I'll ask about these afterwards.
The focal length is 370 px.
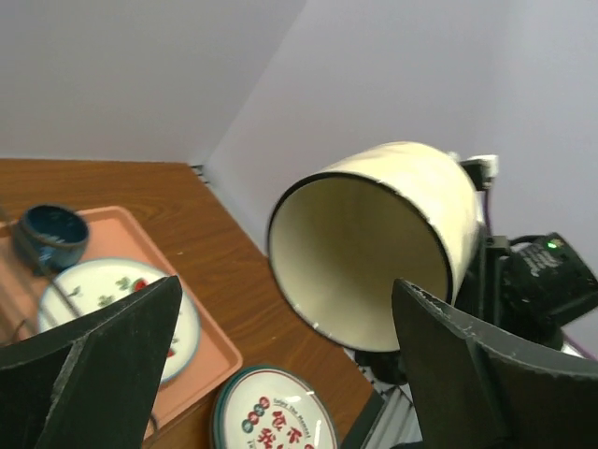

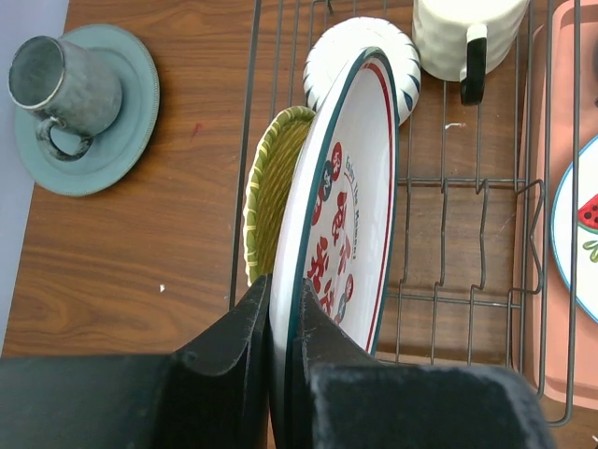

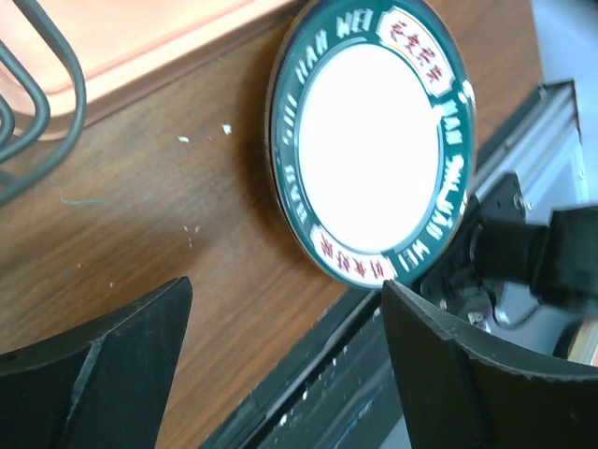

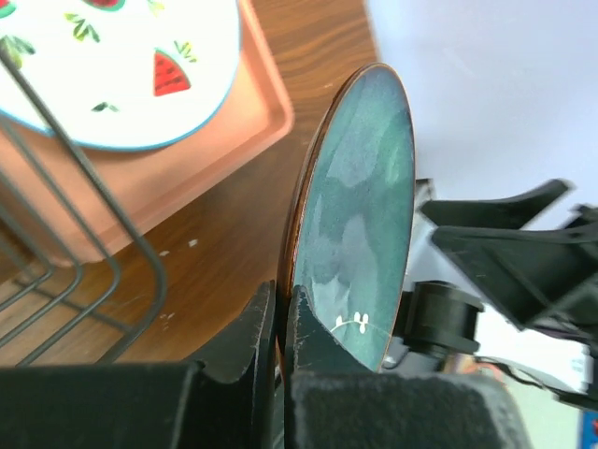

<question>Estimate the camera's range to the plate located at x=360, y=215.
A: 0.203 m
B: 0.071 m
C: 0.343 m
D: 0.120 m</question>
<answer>A</answer>
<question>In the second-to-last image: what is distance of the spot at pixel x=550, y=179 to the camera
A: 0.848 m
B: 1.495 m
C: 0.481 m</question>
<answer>C</answer>
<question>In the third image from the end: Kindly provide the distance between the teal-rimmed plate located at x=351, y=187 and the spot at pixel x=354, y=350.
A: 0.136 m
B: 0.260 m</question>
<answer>A</answer>
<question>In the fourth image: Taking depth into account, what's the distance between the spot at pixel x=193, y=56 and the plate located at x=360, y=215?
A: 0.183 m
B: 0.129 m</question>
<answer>A</answer>
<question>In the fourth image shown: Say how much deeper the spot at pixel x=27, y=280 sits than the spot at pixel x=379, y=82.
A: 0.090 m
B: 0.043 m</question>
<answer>B</answer>
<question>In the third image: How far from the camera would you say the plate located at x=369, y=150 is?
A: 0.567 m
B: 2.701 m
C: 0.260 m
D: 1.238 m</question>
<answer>C</answer>
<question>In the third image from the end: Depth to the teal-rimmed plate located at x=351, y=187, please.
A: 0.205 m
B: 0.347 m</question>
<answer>A</answer>
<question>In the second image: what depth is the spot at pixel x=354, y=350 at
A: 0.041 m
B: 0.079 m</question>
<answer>B</answer>
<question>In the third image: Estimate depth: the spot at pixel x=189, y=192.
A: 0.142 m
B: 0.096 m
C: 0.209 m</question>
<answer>C</answer>
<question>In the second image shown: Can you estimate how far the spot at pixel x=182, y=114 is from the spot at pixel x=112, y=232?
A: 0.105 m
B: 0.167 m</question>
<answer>B</answer>
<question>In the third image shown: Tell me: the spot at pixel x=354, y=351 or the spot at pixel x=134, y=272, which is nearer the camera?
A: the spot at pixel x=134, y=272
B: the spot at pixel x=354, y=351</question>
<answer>A</answer>
